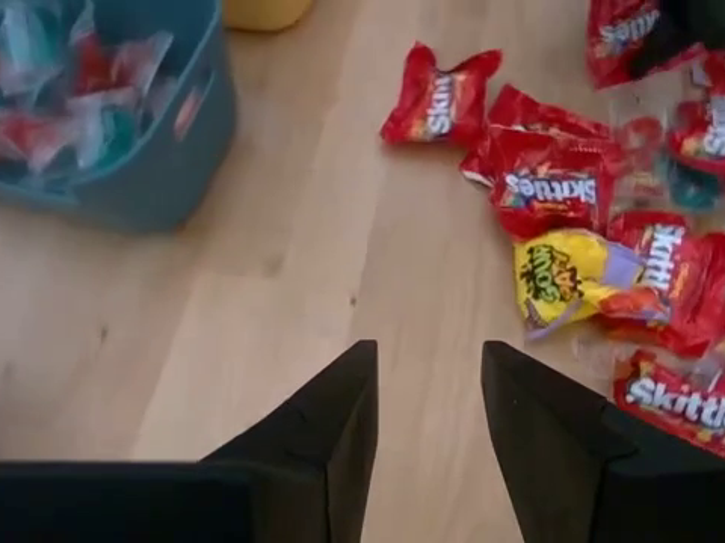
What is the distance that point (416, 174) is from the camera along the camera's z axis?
0.30 metres

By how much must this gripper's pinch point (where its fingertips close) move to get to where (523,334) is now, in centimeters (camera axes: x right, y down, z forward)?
(6.9, 1.4, 14.9)

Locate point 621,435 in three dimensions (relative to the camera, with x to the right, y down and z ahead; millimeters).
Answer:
(34, 21, 61)

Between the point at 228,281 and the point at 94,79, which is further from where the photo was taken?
the point at 94,79

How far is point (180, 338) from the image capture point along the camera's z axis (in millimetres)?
273

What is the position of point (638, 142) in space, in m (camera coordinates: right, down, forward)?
(0.163, -0.077, 0.278)

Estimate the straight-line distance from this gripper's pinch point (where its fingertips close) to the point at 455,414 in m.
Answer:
0.15

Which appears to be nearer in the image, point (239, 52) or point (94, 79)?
point (94, 79)

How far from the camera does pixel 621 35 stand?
0.31 metres

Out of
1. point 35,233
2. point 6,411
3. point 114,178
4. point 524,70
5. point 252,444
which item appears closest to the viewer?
point 252,444

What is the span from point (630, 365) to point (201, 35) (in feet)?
0.99

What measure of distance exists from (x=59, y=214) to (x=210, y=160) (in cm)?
9.5

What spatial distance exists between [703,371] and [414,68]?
0.24 metres

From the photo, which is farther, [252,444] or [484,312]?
[484,312]

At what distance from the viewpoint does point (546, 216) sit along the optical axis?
10.44 inches

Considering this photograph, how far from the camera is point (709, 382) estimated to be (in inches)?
8.34

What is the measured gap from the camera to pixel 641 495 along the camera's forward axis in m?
0.05

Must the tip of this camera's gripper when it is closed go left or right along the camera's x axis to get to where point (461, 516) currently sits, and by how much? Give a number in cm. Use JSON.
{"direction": "right", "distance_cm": 2.9}

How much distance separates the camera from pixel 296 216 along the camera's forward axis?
0.980 ft

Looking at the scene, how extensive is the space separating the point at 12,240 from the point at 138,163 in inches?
5.25

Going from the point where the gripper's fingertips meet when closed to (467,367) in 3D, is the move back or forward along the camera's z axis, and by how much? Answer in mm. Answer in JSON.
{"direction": "forward", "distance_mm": 145}

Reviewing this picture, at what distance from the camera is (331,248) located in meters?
0.29

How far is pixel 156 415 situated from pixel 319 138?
19.0 cm

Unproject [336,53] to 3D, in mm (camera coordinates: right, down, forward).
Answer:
(-18, -156, 351)

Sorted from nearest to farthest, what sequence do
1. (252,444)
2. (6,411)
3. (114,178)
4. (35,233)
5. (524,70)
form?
(252,444) → (114,178) → (6,411) → (35,233) → (524,70)

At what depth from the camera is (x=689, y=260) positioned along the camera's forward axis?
0.780 feet

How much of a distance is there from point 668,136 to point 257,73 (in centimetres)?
27.0
